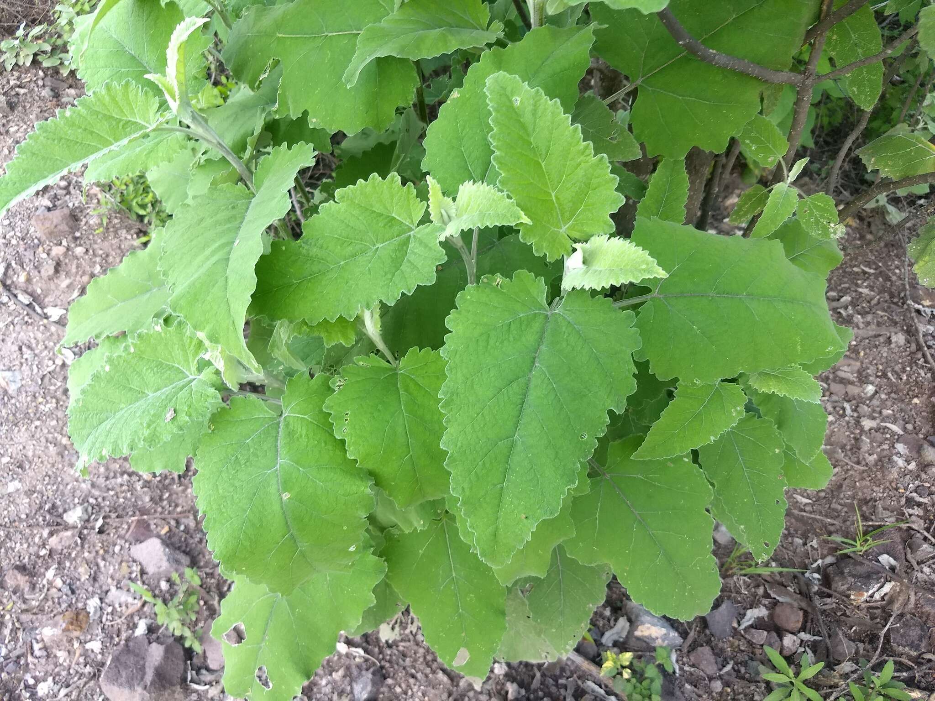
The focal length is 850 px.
Can you see whether the green leaf seen at (x=528, y=400) or the plant stem seen at (x=376, y=334) is farther from the camera?

The plant stem, by depth.

How far do you reckon the green leaf seen at (x=528, y=400) is from the plant stem seen at (x=376, y=334), in m?

Straight line: 0.114 m.

